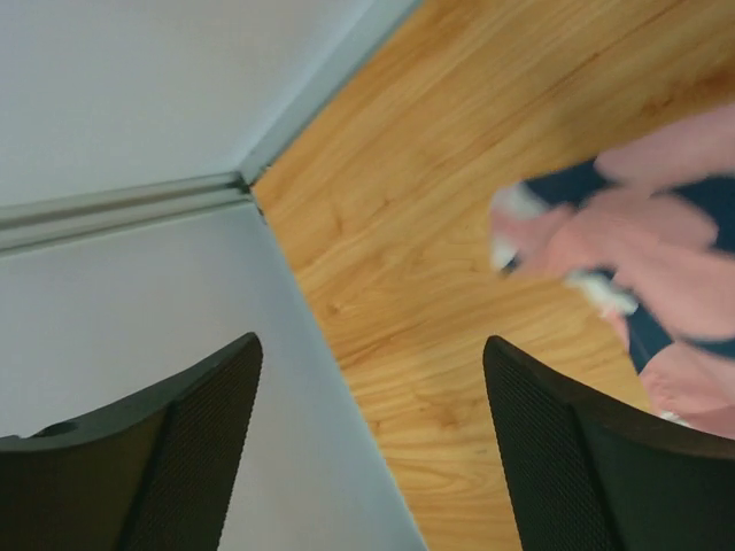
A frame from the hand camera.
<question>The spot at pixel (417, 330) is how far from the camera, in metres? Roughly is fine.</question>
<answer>0.37m</answer>
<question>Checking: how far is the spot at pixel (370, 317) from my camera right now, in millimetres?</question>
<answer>406mm</answer>
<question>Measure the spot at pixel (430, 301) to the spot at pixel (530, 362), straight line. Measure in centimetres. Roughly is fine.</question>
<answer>24cm</answer>
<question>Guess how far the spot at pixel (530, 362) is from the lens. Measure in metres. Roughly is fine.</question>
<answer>0.11m</answer>
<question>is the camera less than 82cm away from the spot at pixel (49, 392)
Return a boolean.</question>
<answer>true</answer>
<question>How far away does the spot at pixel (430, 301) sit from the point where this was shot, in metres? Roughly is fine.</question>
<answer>0.35m</answer>
